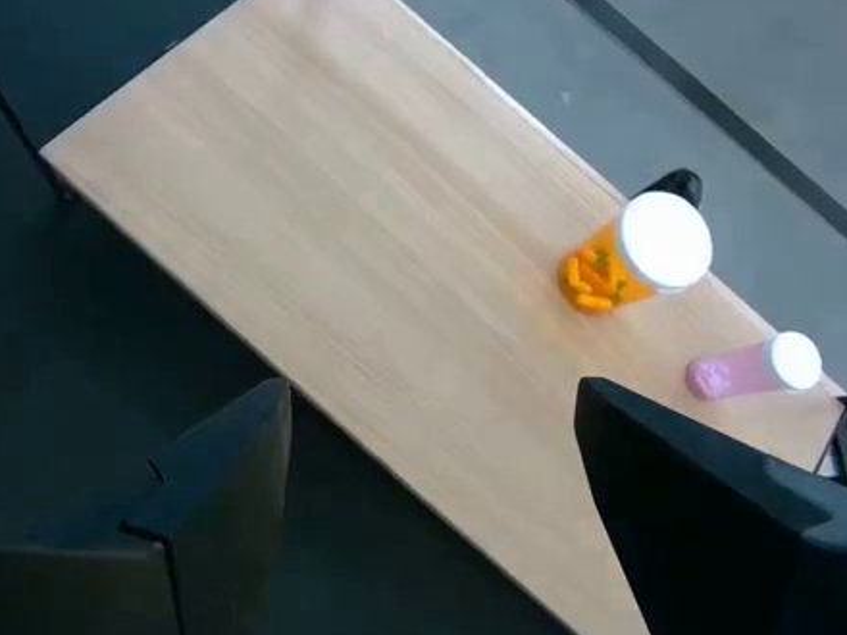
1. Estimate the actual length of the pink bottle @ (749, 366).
I make the pink bottle @ (749, 366) about 63 mm.
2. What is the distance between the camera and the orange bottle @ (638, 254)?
Approximately 271 mm.
